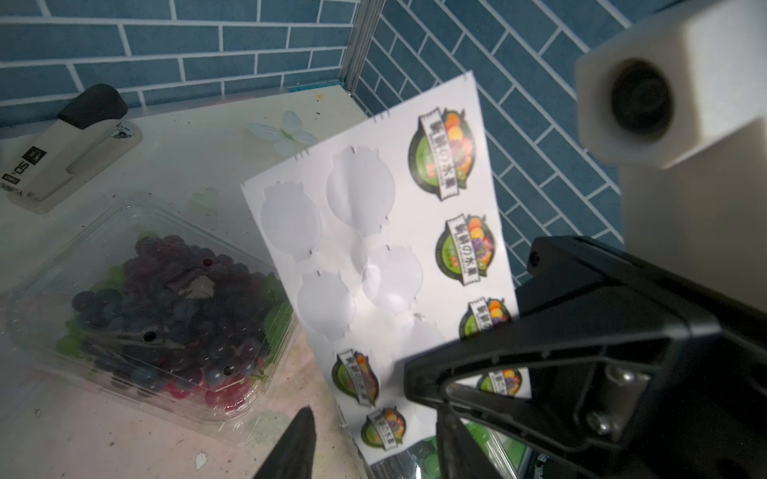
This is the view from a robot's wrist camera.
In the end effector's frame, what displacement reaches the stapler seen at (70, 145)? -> 32.6 cm to the left, 5.9 cm up and 24.7 cm forward.
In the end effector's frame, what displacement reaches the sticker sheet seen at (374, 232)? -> 0.0 cm to the left, 5.4 cm up and 2.1 cm forward.
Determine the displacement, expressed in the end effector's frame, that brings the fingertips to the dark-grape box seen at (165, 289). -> 17.9 cm to the left, 4.0 cm down and 13.2 cm forward.
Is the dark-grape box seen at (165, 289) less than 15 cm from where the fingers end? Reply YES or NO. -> NO
